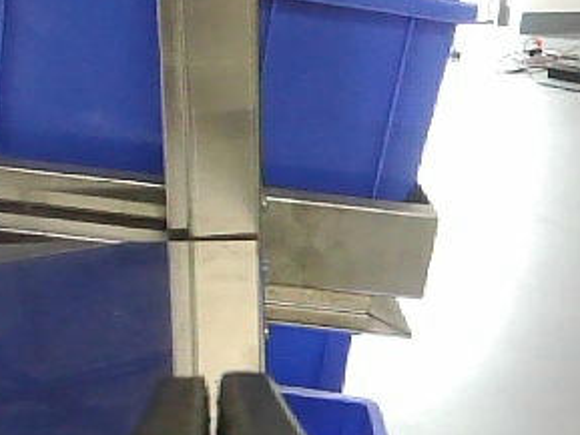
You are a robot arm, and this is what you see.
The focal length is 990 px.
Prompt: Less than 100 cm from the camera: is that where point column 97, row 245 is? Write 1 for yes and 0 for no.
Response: 1

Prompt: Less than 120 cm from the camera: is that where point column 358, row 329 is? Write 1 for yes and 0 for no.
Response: 1

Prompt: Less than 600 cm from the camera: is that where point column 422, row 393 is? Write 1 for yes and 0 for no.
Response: 1

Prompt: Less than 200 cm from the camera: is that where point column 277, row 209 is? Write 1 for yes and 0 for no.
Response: 1

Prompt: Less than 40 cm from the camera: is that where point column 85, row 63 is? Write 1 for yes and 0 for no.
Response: 0

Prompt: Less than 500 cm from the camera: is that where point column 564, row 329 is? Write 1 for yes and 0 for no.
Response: 1

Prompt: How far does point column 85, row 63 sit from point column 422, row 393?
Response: ~183.7 cm

